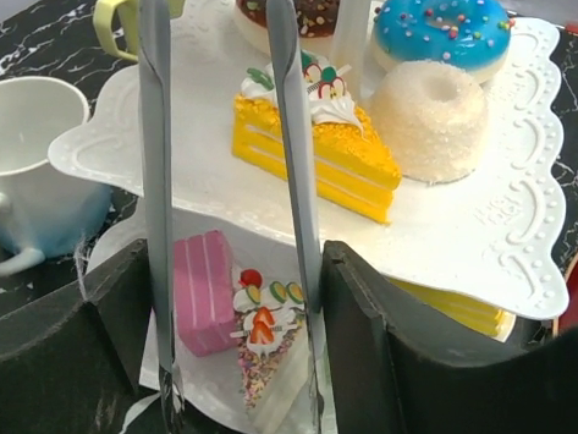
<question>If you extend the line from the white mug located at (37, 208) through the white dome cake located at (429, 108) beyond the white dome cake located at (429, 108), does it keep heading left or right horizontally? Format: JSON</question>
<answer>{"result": "right"}</answer>
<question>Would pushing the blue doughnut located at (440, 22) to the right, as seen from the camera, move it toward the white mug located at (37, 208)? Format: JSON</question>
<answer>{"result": "no"}</answer>
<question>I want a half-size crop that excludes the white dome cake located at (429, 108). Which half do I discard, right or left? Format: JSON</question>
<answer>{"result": "right"}</answer>
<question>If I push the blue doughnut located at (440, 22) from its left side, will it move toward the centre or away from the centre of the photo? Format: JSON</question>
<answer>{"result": "away from the centre"}</answer>
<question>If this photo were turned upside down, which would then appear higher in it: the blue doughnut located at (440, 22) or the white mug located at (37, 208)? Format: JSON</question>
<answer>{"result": "the white mug"}</answer>
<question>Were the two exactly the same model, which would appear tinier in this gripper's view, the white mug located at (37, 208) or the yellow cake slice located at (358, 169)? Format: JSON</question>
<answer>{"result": "the white mug"}</answer>
